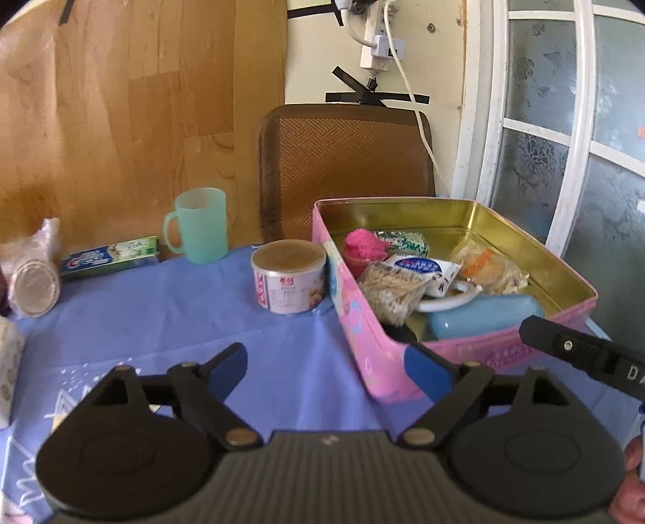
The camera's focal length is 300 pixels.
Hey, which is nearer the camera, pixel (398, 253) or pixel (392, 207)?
pixel (398, 253)
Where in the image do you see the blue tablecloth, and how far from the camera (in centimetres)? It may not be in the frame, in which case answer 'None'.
(169, 306), 34.7 cm
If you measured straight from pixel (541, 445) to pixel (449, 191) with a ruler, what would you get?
about 74.0 cm
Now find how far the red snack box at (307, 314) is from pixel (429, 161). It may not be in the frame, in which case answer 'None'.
None
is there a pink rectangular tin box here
yes
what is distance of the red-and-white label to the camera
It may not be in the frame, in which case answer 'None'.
about 32.2 cm
